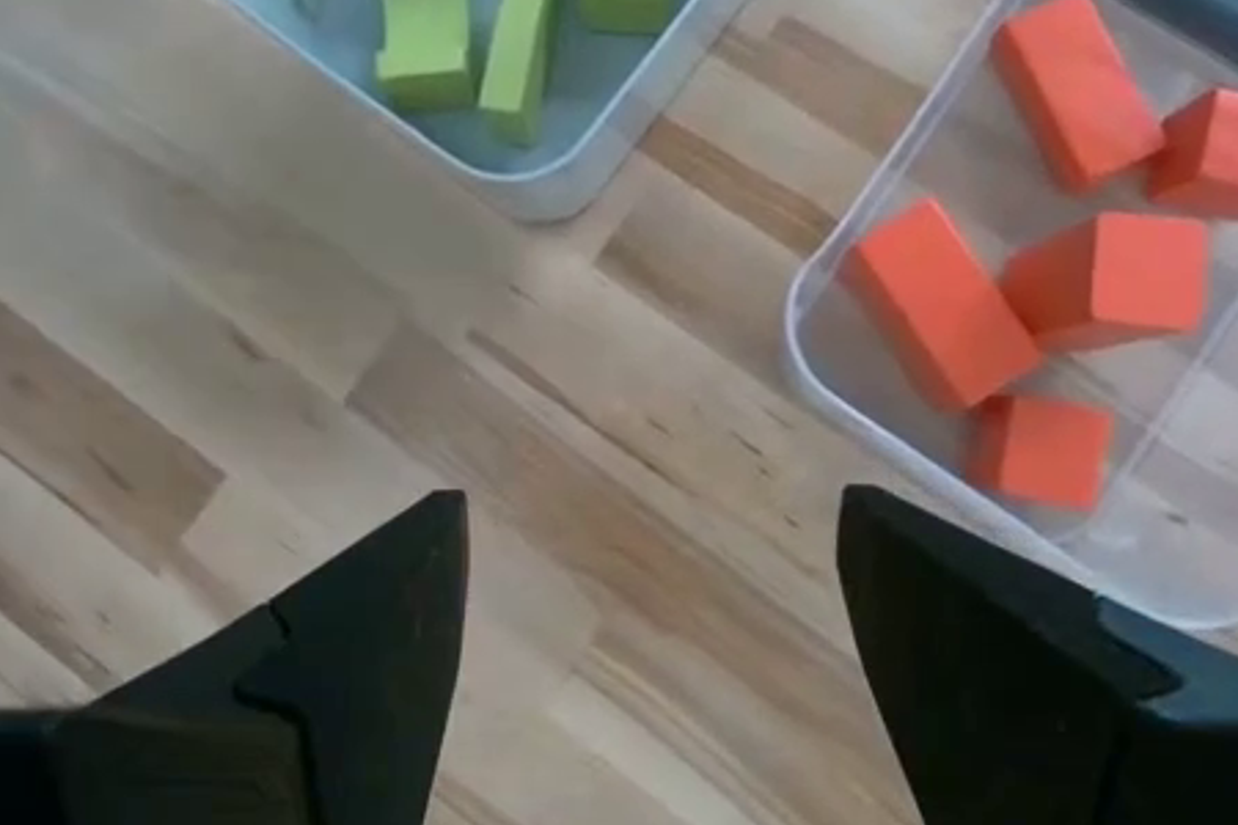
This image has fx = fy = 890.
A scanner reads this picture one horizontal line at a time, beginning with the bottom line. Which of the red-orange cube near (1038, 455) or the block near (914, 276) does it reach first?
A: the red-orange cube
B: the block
A
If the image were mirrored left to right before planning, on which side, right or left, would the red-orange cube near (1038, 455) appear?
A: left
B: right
A
